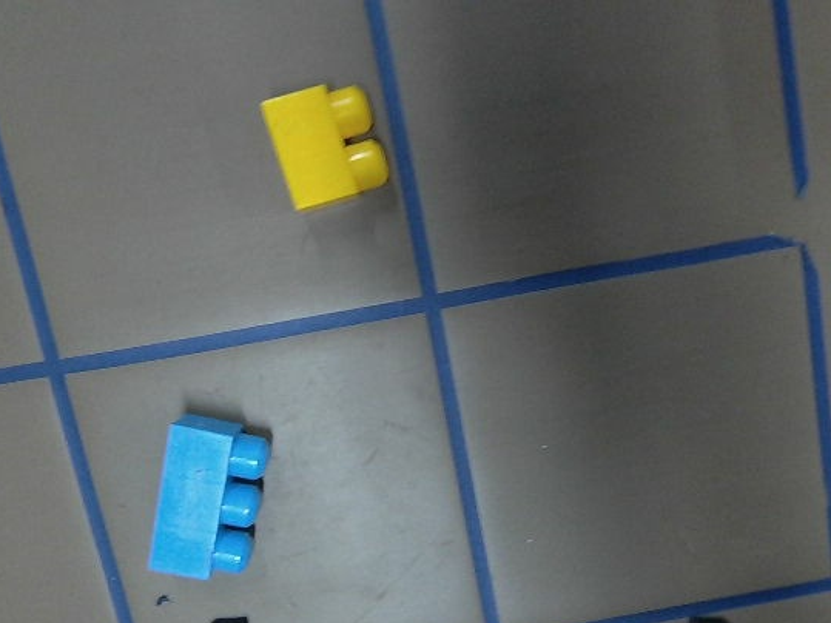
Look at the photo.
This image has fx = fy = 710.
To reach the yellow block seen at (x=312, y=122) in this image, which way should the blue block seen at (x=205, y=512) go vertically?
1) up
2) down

1

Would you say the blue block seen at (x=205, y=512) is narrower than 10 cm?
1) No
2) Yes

2

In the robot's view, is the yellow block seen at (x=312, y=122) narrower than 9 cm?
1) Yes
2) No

1

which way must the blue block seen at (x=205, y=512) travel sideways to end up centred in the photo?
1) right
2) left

1

